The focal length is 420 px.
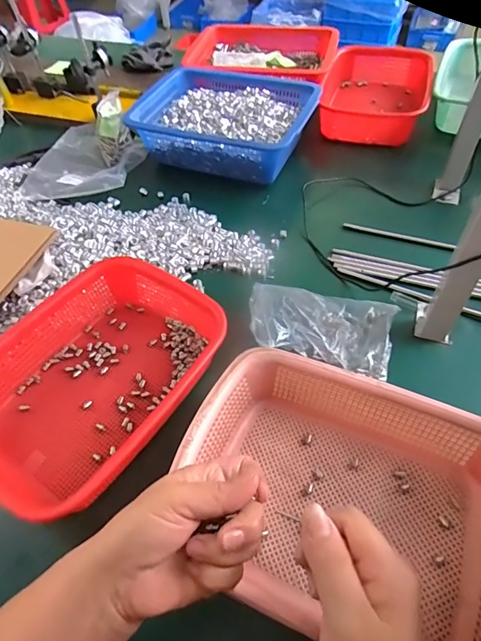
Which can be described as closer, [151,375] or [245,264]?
[151,375]

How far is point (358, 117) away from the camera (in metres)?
0.812

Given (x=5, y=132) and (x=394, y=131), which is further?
(x=5, y=132)

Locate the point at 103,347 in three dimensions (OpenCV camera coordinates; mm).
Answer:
(-174, 34, 539)

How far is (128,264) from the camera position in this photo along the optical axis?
545 millimetres

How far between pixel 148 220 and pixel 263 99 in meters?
0.336

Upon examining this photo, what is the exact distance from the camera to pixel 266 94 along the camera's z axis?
2.667 ft

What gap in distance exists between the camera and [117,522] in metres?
0.278

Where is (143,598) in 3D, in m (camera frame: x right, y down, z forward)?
(-0.060, 0.172, 0.264)

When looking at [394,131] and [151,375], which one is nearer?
[151,375]

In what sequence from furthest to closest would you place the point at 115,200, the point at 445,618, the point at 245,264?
the point at 115,200, the point at 245,264, the point at 445,618

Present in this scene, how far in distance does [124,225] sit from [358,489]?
519 millimetres

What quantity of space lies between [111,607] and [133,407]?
243 millimetres

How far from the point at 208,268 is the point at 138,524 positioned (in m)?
0.430

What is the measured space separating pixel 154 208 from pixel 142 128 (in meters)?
0.164

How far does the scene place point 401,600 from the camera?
0.746 feet

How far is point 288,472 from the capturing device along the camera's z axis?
0.445 m

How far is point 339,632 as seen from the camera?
0.230 meters

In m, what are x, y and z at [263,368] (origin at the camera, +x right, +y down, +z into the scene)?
(0.024, 0.050, 0.445)

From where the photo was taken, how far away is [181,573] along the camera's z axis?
28.0cm

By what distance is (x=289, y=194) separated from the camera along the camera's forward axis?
2.460ft

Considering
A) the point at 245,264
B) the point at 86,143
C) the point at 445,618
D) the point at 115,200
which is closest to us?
the point at 445,618

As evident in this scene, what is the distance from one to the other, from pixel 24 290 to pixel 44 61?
778 mm
